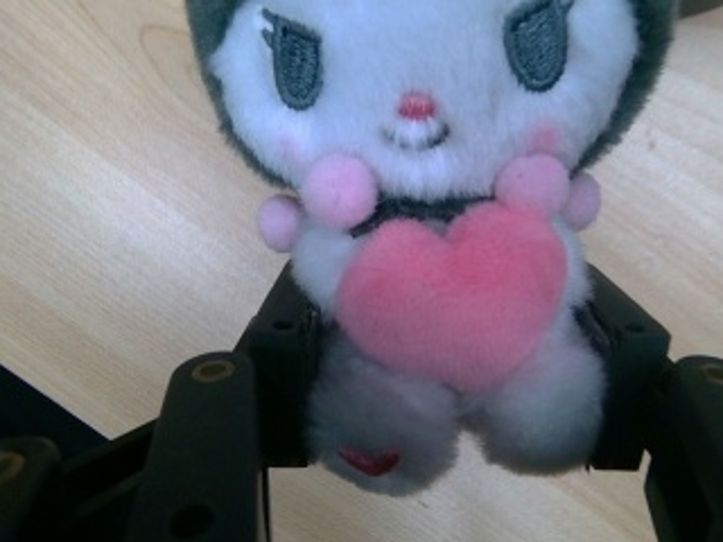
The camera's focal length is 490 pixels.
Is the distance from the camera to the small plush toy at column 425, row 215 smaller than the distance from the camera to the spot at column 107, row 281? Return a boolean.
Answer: True
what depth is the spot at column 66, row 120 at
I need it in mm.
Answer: Somewhere near 190 mm.
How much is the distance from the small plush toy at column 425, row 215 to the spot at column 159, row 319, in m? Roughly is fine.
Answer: ~0.15 m
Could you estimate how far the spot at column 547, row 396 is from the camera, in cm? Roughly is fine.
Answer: Roughly 7 cm.
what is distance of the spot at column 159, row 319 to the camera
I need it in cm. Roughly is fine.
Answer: Close to 19 cm.
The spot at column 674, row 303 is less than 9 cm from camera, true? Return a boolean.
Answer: False
